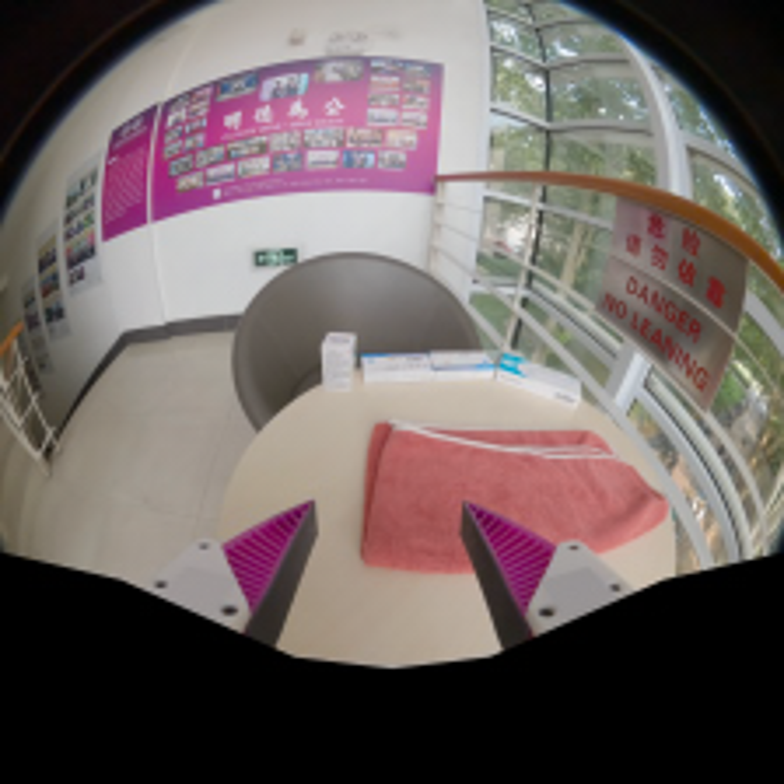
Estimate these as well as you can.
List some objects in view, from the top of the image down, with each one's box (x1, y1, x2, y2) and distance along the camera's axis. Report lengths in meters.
1. green exit sign: [252, 248, 298, 266], 1.967 m
2. gray chair: [231, 252, 483, 430], 1.070 m
3. small white box: [322, 332, 357, 392], 0.413 m
4. small white box: [430, 350, 497, 382], 0.491 m
5. small white box: [497, 354, 581, 406], 0.491 m
6. small white box: [360, 354, 434, 382], 0.477 m
7. red towel: [360, 424, 668, 574], 0.303 m

